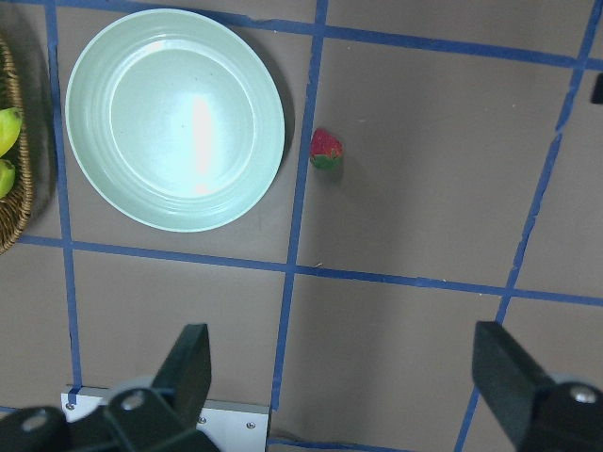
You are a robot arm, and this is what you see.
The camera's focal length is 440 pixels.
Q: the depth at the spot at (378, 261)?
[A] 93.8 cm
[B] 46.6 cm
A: B
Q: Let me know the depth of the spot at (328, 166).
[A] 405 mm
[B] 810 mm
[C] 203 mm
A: A
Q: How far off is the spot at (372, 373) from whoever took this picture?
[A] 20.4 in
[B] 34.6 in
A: A
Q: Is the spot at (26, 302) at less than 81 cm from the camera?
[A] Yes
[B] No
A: A
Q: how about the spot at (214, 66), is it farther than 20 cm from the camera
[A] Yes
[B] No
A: A
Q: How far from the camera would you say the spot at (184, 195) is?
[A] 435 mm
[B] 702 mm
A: A
